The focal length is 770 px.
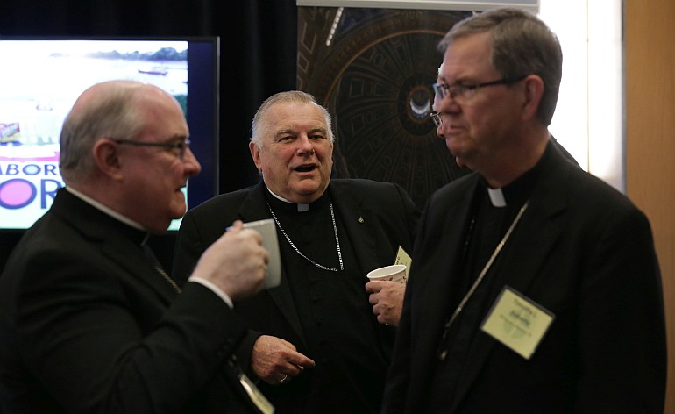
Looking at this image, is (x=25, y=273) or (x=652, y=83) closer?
(x=25, y=273)

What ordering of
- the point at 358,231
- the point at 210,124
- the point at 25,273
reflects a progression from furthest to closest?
the point at 210,124 → the point at 358,231 → the point at 25,273

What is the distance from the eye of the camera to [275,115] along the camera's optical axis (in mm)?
2969

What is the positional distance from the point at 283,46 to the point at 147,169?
313cm

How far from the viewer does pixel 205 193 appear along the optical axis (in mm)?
4371

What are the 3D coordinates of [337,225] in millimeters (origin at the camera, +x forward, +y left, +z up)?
(3025, -2, -74)

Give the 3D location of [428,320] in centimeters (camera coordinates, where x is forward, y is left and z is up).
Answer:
(188, -22, -28)

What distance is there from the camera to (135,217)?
5.59 feet

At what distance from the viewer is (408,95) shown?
14.7ft

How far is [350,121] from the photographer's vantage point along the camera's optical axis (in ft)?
14.5

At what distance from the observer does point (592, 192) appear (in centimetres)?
170

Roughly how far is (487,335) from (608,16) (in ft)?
11.7

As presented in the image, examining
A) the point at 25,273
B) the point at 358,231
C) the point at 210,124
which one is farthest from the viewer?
the point at 210,124

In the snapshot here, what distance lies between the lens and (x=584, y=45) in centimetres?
498

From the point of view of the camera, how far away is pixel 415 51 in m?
4.47

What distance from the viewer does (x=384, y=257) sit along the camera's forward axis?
2889mm

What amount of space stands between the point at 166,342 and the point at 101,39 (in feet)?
10.7

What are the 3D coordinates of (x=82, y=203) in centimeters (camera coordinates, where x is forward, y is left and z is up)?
(166, 55, 1)

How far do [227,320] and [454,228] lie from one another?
728 mm

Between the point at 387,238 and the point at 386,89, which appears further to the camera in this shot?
the point at 386,89

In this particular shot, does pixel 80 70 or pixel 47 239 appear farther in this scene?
pixel 80 70

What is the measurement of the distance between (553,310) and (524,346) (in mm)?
100

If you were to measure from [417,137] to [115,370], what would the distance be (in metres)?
3.28
